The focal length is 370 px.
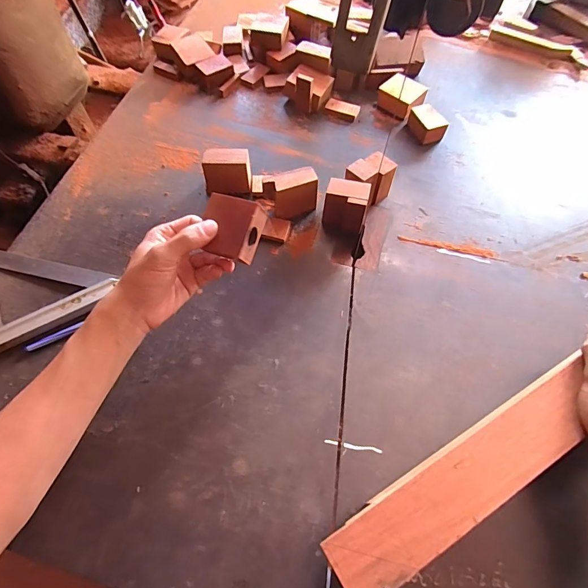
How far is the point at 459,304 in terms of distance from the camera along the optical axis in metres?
0.466

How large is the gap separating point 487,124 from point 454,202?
187 millimetres

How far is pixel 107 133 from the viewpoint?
607 millimetres

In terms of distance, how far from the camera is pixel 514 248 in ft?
1.672

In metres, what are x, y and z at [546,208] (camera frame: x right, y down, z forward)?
(0.355, -0.119, 0.546)

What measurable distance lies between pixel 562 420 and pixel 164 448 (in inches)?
15.18

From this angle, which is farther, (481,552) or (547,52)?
(547,52)

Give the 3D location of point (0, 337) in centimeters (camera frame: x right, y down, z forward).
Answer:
(-34.1, 5.2, 42.0)

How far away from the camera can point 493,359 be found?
43.1 cm

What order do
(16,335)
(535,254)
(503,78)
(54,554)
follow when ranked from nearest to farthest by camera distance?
(54,554), (16,335), (535,254), (503,78)

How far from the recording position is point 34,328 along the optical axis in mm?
431

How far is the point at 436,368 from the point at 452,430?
69 mm

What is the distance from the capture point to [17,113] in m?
0.633

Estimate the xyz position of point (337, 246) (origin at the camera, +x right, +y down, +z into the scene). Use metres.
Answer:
(0.058, -0.063, 0.509)

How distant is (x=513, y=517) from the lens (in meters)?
0.359

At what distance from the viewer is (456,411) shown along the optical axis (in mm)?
409

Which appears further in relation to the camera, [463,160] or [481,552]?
[463,160]

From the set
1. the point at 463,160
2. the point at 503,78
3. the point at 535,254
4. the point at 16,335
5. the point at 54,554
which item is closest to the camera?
the point at 54,554

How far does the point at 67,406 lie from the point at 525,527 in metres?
0.446

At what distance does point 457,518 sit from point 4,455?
1.254ft

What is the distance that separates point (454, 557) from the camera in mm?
338

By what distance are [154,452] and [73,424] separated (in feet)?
0.277

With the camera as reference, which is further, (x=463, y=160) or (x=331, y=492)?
(x=463, y=160)
